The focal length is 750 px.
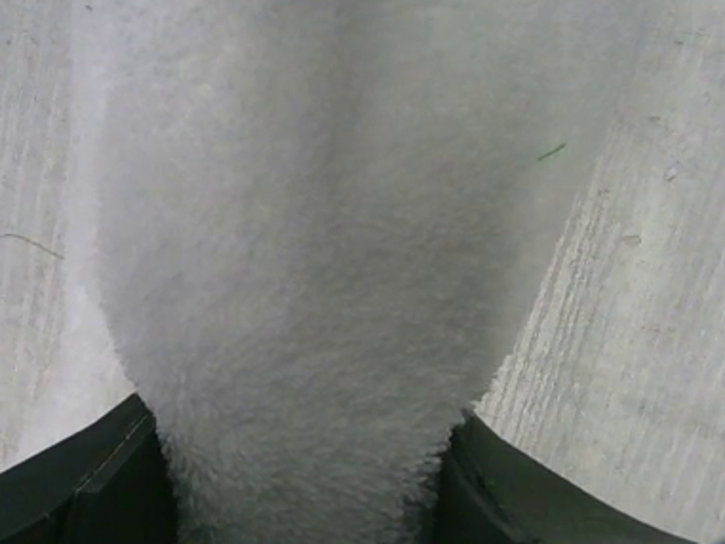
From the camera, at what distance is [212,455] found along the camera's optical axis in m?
0.107

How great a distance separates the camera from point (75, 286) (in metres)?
0.180

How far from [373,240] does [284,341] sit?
0.018 m

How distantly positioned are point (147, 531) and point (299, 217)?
0.162ft

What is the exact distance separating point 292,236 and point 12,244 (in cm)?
10.9

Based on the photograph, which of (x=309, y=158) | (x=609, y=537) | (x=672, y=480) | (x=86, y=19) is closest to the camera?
(x=609, y=537)

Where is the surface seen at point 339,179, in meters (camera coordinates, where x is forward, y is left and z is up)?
(0.100, 0.003, 0.012)

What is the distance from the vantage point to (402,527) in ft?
0.364

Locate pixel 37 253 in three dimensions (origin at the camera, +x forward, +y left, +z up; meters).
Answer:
(0.179, 0.079, 0.004)

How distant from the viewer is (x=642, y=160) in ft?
0.591

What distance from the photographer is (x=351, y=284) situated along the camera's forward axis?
0.102 m

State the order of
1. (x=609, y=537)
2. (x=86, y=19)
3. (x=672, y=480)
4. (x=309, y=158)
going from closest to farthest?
1. (x=609, y=537)
2. (x=309, y=158)
3. (x=86, y=19)
4. (x=672, y=480)

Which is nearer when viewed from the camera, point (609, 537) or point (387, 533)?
point (609, 537)

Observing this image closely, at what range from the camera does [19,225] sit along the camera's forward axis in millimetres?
178

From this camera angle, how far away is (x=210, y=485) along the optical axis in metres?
0.108

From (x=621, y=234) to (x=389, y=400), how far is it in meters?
0.099

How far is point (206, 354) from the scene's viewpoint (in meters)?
0.104

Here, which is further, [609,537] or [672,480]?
[672,480]

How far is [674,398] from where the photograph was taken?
19.0 centimetres

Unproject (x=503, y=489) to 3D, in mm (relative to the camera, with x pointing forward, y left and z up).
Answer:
(88, -17, -26)

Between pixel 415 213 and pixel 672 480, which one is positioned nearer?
pixel 415 213

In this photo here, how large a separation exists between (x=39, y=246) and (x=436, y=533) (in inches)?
4.78

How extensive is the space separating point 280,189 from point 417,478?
47mm
